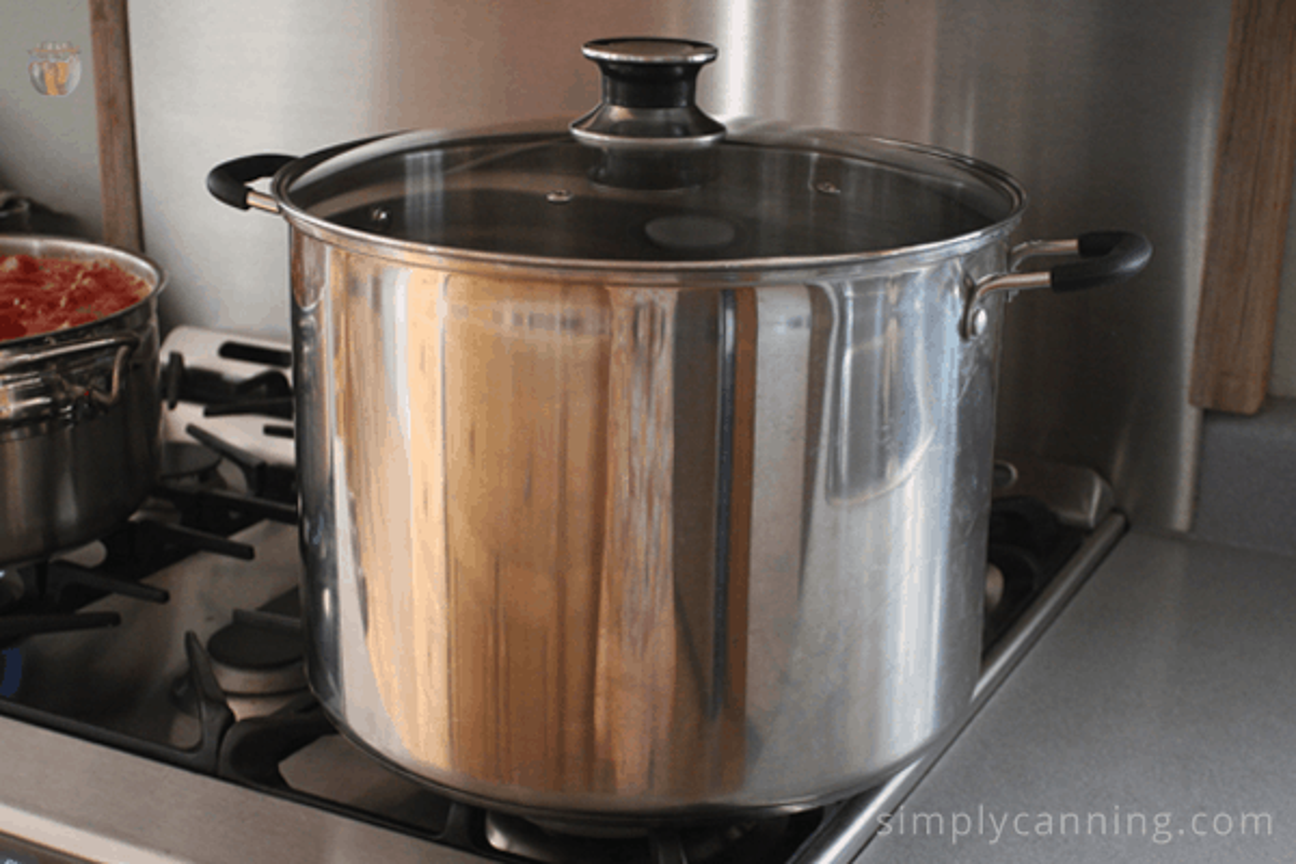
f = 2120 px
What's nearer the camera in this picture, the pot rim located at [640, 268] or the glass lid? Looks like the pot rim.
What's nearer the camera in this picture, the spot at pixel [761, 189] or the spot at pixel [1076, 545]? Looks like the spot at pixel [761, 189].
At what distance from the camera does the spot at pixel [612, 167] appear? I'd estimate 39.0 in.
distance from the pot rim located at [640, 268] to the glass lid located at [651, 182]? Estimated: 6.2 in.
